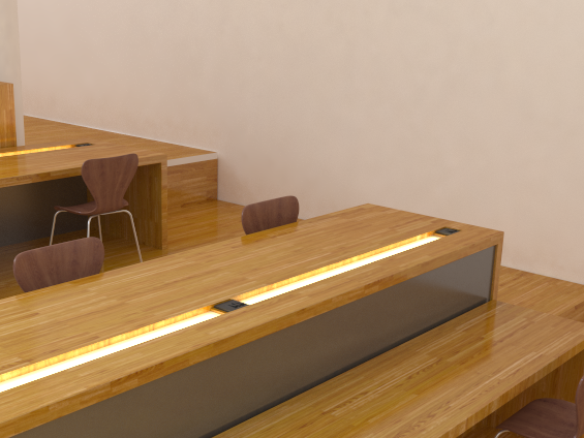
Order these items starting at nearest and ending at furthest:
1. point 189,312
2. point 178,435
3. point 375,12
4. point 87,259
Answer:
1. point 178,435
2. point 189,312
3. point 87,259
4. point 375,12

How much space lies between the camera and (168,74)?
7386 millimetres

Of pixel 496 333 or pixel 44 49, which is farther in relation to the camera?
pixel 44 49

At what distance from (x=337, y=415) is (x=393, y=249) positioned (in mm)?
1077

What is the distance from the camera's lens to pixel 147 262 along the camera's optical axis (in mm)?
3475

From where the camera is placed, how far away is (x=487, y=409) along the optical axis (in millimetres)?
3079

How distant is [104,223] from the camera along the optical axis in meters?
6.15

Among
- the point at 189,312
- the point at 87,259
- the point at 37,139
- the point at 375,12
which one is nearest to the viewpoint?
the point at 189,312

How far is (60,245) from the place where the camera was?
3363 millimetres

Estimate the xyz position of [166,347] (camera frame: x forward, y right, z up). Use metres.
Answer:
(2.66, -0.36, -0.37)

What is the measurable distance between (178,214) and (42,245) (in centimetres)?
119

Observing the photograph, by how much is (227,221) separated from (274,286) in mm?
3337

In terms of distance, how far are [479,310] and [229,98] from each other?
3.52 meters

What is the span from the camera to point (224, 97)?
7040 millimetres

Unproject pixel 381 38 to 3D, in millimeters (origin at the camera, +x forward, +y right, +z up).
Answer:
(6058, 590, 1175)

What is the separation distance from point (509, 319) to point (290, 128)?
3.12 m

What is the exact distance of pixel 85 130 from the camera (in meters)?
7.95

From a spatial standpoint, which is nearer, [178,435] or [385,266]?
[178,435]

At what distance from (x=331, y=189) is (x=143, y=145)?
1.71 m

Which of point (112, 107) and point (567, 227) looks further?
point (112, 107)

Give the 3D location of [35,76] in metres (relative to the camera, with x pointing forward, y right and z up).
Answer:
(8.49, -2.31, 1.28)

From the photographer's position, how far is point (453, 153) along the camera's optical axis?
5.85m

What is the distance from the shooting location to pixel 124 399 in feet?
8.19
